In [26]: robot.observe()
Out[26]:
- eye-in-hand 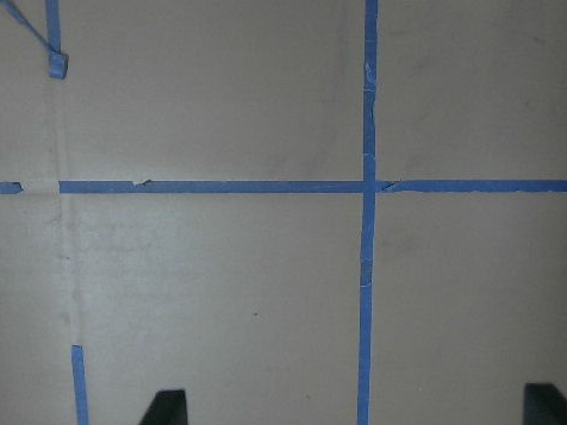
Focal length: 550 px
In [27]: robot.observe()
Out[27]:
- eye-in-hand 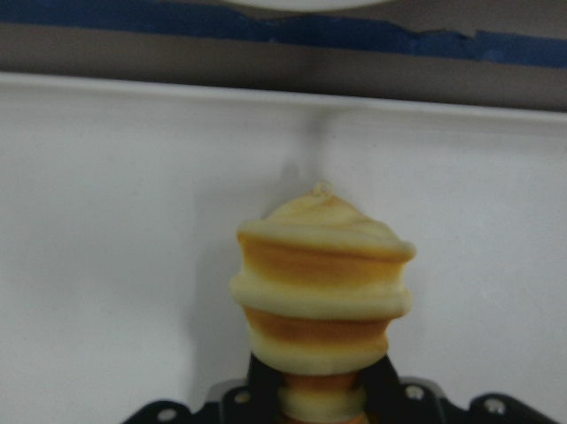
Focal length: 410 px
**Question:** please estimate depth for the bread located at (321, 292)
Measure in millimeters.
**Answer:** 126 millimeters

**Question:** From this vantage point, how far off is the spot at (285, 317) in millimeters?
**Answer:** 126 millimeters

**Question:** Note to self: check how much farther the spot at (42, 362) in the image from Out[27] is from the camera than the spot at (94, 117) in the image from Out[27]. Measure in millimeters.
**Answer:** 25 millimeters

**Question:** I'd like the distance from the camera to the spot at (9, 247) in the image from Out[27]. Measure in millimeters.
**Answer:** 146 millimeters

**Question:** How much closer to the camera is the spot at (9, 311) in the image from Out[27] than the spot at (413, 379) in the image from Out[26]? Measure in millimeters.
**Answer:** 329 millimeters

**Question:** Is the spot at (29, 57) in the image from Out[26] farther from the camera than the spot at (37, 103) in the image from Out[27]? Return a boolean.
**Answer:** True

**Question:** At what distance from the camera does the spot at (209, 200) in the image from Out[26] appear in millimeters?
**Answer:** 454 millimeters

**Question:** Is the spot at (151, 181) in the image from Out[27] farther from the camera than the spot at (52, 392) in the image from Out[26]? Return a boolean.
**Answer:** False

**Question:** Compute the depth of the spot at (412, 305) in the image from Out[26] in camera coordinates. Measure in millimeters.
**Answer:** 467 millimeters

